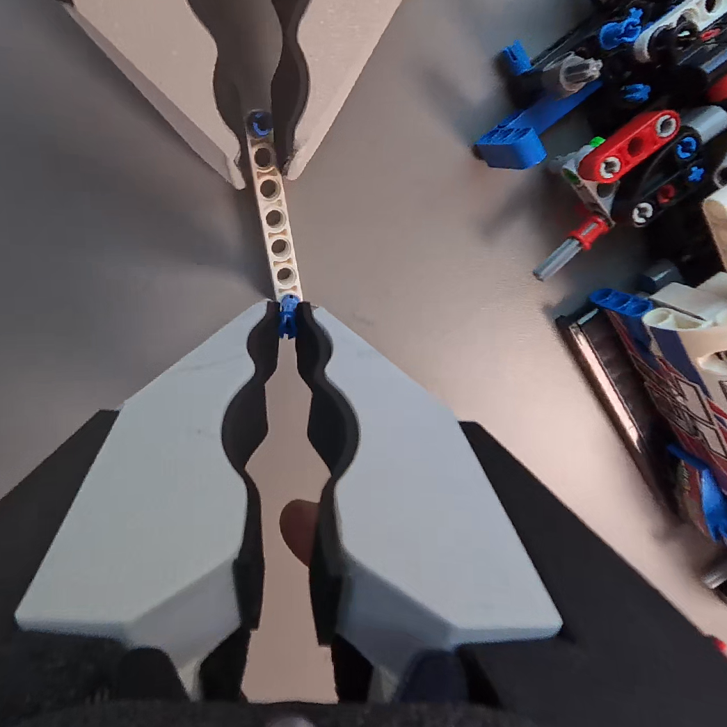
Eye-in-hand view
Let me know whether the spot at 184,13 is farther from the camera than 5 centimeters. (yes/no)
Yes.
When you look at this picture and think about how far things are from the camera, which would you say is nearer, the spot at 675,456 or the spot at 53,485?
spot at 53,485
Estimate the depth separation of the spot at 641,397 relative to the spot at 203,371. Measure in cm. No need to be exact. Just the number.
10
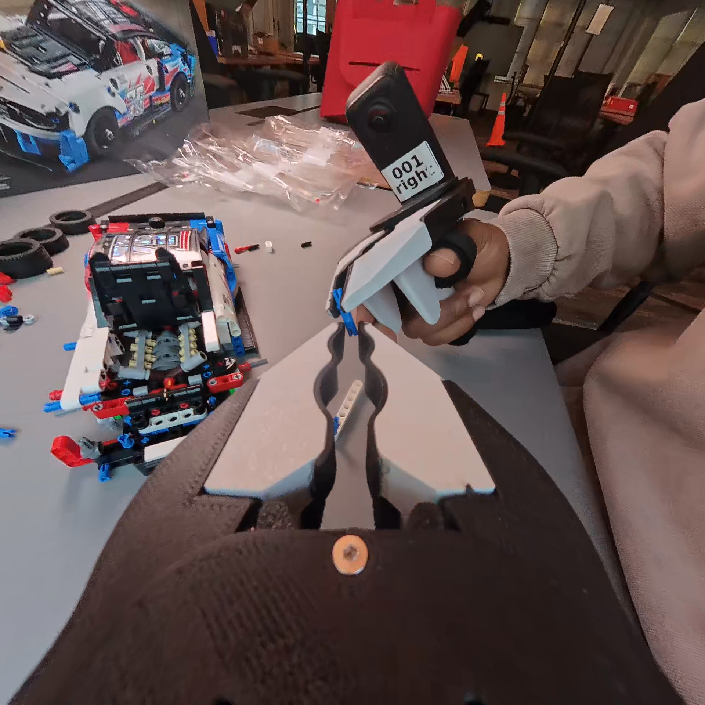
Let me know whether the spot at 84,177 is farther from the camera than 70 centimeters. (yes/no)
No.
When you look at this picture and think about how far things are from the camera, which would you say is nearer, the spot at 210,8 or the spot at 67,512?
spot at 67,512
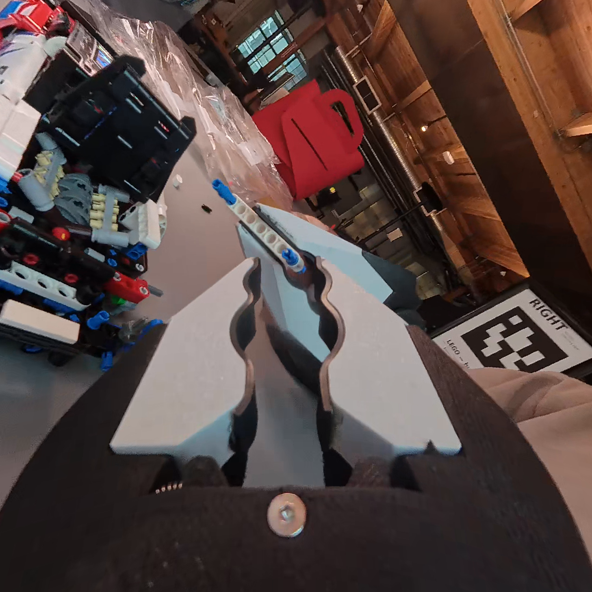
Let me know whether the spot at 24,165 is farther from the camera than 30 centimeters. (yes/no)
No.
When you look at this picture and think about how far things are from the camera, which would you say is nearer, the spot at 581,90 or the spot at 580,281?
spot at 581,90
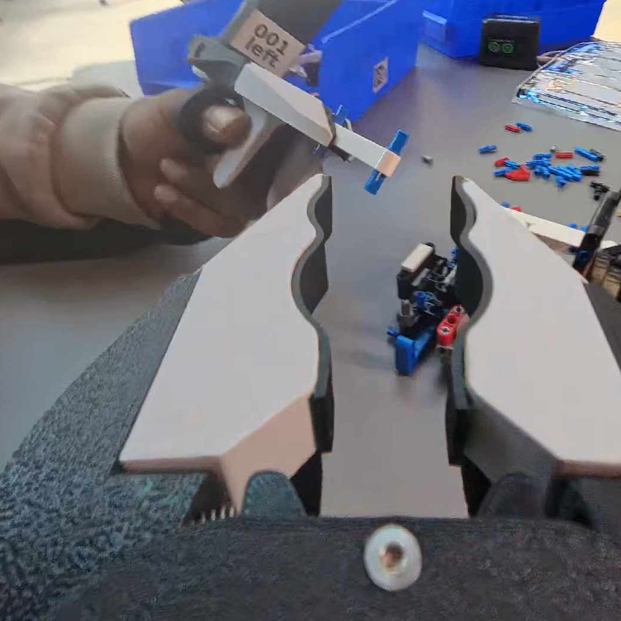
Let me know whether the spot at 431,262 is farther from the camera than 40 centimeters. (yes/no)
No.
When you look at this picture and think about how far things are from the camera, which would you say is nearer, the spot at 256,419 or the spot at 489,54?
spot at 256,419
